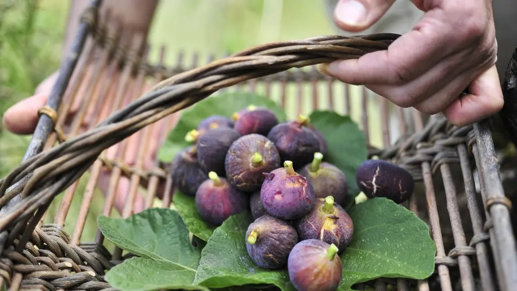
How far is the green-stemmed fig at (x=287, y=193) from me, looking through this camera?
Answer:
That's 15.2 inches.
What is the distance between the camera and the purple fig at (x=326, y=224)?
Answer:
Maybe 15.5 inches.
Need depth of point (x=429, y=39) from the camera.
Answer:
I'd estimate 14.4 inches.
How far away from the viewer does point (x=86, y=143) sit?
Answer:
Its depth is about 15.5 inches.
Is point (x=503, y=9) at less than 9 inches from the camera?
Answer:
No
